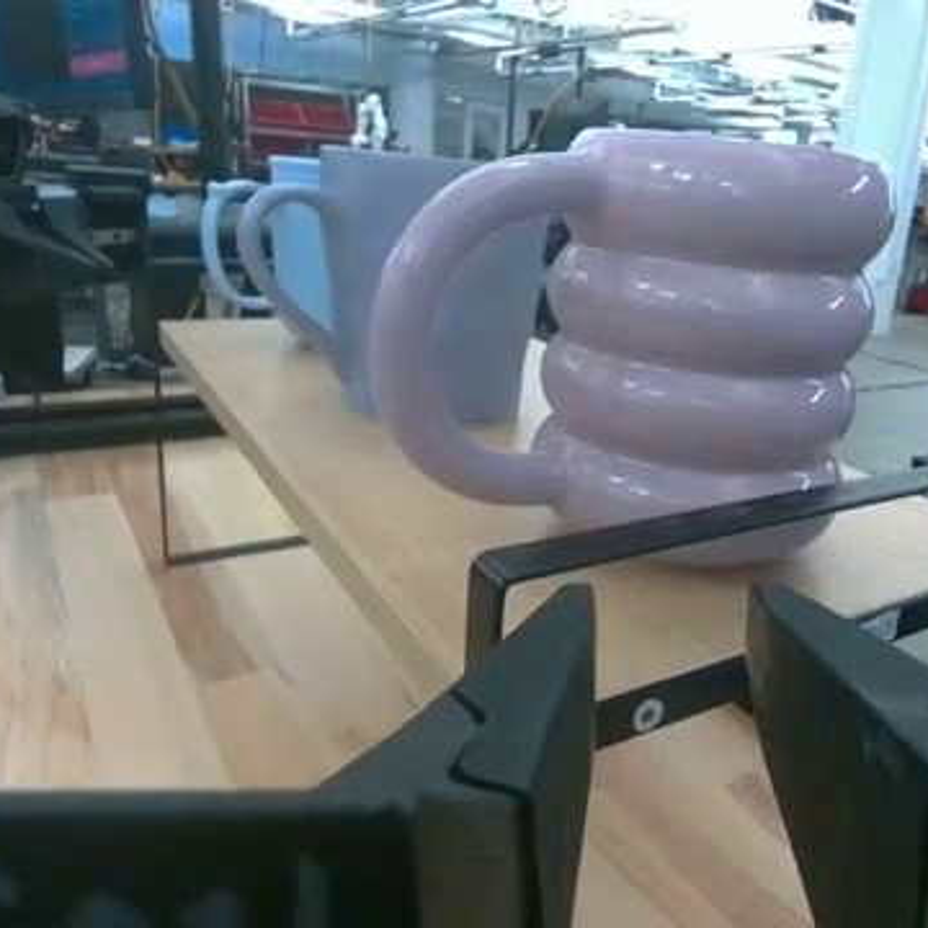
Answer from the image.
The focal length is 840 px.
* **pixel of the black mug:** not in the image
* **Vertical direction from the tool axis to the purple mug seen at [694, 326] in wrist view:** up
